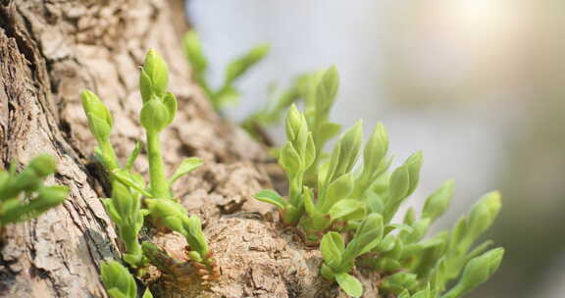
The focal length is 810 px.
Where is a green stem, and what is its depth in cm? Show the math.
Position in the image: (157, 167)
Edges: (151, 131), (162, 197)
Span in the image = √((162 - 151)² + (197 - 131)²) = 67 px
Actual span ≈ 1.9 cm
Distance = focal length × actual span / span in the image = 810 × 1.9 / 67 = 23.0 cm
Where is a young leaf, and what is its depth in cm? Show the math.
Position in the image: (156, 72)
Edges: (150, 49), (162, 94)
Span in the image = √((162 - 150)² + (94 - 49)²) = 47 px
Actual span ≈ 1.3 cm
Distance = focal length × actual span / span in the image = 810 × 1.3 / 47 = 22.4 cm
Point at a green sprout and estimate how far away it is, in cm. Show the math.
Position in the image: (157, 175)
Edges: (143, 262), (147, 54)
Span in the image = √((147 - 143)² + (262 - 54)²) = 208 px
Actual span ≈ 5.8 cm
Distance = focal length × actual span / span in the image = 810 × 5.8 / 208 = 22.6 cm
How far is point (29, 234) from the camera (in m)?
0.206
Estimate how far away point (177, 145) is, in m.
0.294
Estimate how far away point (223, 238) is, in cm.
23.4
